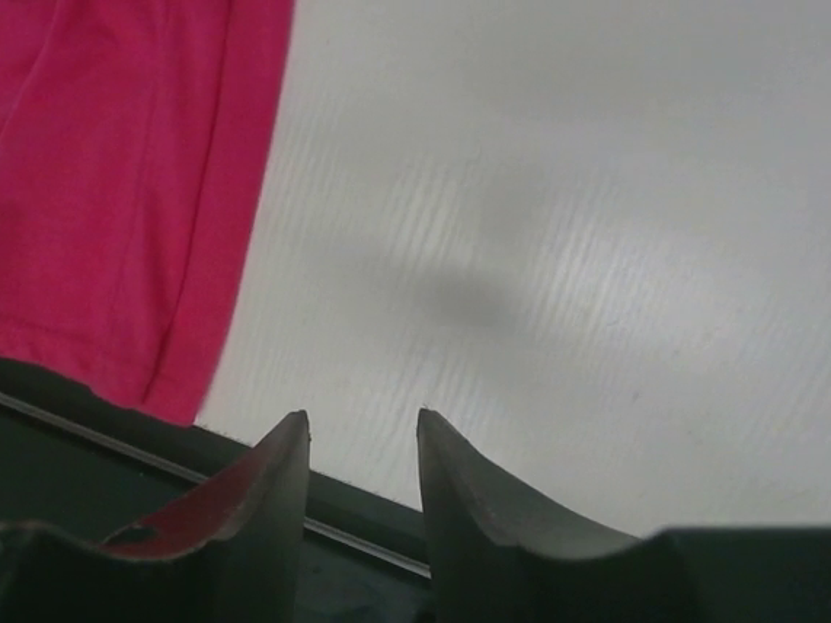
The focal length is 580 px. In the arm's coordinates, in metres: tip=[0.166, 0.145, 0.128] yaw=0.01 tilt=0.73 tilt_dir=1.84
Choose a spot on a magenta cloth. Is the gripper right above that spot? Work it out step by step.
Magenta cloth: at (118, 117)
Spot straight below the gripper: (425, 338)
Error right in the picture: about -0.145 m
Error up in the picture: about 0.101 m
Picture right, in the arm's axes = (cos(yaw), sin(yaw)) = (cos(0.01), sin(0.01)) = (1.000, 0.010)
Picture up, in the arm's axes = (-sin(yaw), cos(yaw)) = (-0.010, 1.000)
Move = error right * picture right + error up * picture up = -0.145 * (1.000, 0.010) + 0.101 * (-0.010, 1.000) = (-0.146, 0.100) m
Target = tip + move = (0.166, 0.145) + (-0.146, 0.100) = (0.020, 0.245) m
Distance to move = sqrt((-0.146)^2 + 0.100^2) = 0.177 m
Lined up (within 0.02 m)? 0.177 >= 0.02, so no
